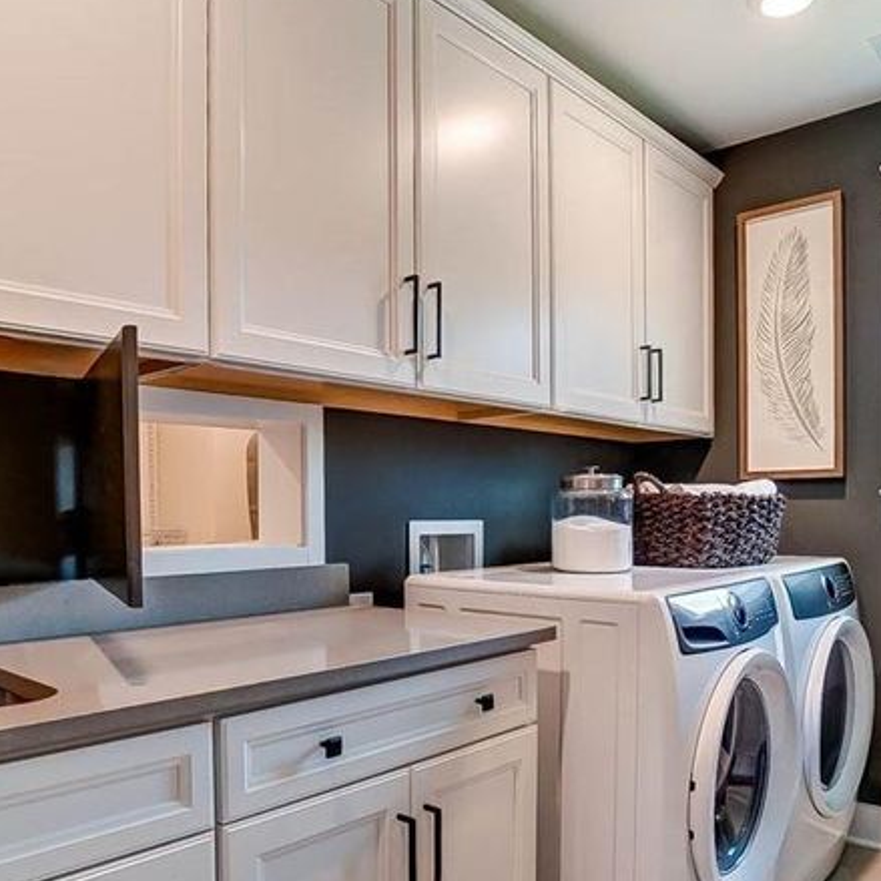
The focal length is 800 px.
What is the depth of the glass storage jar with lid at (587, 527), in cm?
214.8
